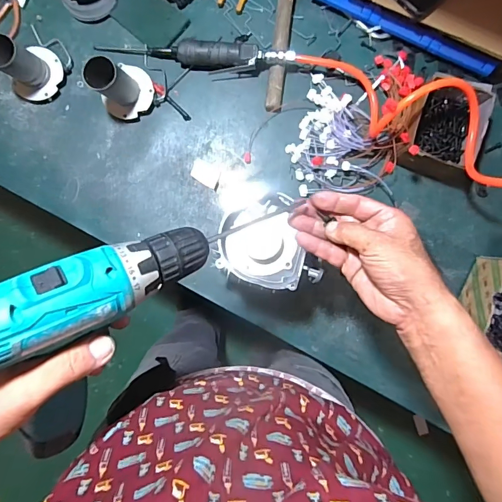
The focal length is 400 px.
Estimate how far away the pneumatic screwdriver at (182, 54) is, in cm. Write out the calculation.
Edges: (94, 48), (294, 60)
Physical size across the line of sight ≈ 35.7 cm
Apparent size = √((294 − 94)² + (60 − 48)²) = 200 px
Depth = focal length × physical size ÷ apparent size = 400 × 35.7 ÷ 200 = 71.4 cm
